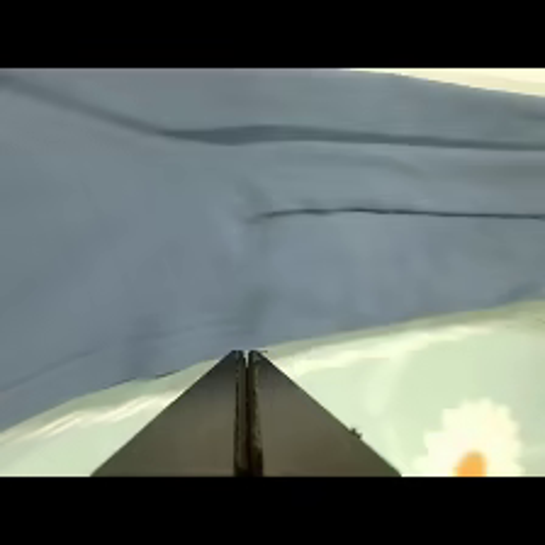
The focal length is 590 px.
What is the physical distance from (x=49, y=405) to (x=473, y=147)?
1.097ft

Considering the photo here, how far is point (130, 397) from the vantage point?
0.312 m

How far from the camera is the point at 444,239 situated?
1.377ft

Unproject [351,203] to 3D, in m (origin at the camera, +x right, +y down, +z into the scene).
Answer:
(0.062, -0.051, 0.375)

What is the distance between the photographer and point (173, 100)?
0.307 m

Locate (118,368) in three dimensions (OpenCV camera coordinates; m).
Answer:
(-0.071, 0.045, 0.305)

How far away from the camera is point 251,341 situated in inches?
13.58

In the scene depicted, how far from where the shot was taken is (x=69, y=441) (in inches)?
11.71

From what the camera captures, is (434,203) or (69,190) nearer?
(69,190)

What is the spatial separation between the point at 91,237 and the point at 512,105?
0.323 meters

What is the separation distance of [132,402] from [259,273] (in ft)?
0.333

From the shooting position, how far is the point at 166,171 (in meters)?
0.309

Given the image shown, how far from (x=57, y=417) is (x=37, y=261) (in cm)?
7.9

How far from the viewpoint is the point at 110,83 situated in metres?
0.290

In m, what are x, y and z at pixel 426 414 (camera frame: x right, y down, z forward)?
(0.125, 0.096, 0.421)

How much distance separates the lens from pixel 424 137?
398 mm

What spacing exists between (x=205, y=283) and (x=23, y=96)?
5.14 inches

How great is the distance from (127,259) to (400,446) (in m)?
0.236

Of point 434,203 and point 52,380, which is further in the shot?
point 434,203

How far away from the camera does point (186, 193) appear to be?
0.315 metres
